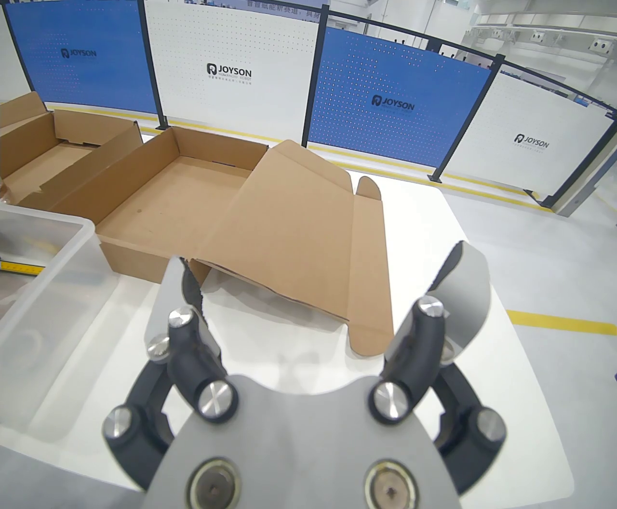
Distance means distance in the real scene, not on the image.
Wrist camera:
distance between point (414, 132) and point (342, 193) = 2.24 m
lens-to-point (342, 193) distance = 0.49 m
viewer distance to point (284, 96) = 2.12 m
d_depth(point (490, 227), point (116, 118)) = 1.53 m
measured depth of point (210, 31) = 1.79 m
